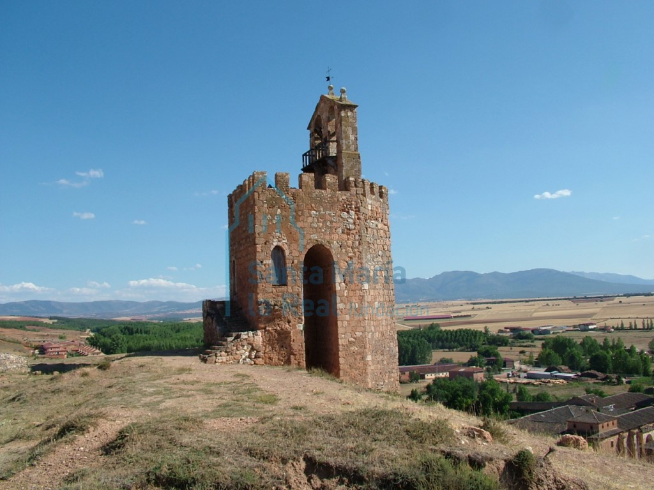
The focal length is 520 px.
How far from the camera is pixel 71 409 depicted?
9438 mm

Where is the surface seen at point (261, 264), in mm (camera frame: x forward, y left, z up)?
(13961, 1753, -522)

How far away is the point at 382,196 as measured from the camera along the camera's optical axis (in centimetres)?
1636

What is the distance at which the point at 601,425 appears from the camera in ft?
119

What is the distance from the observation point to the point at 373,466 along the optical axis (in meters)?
6.21

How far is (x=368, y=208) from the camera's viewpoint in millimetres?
15555

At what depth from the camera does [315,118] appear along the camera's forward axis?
18484 mm

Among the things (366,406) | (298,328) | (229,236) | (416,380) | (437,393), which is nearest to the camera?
(366,406)

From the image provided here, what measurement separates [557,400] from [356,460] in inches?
2325

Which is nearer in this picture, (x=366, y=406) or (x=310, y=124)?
(x=366, y=406)

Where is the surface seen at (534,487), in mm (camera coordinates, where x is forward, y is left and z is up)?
(6547, -2611, -3052)

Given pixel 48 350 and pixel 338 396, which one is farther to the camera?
pixel 48 350

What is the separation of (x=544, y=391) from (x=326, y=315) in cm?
5681

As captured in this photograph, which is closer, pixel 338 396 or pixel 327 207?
pixel 338 396

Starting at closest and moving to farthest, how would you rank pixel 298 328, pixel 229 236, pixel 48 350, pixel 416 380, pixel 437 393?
pixel 298 328 → pixel 229 236 → pixel 48 350 → pixel 437 393 → pixel 416 380

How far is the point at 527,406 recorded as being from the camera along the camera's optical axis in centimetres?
5325

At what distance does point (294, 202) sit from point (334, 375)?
16.1ft

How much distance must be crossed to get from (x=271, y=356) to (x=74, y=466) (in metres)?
7.87

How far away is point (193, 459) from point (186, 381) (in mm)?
5008

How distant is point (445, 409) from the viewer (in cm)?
1029

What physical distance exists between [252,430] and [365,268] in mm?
8512

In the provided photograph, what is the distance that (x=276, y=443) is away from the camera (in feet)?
21.8

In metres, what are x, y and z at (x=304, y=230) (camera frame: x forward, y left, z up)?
(14.42, 0.63, 0.40)
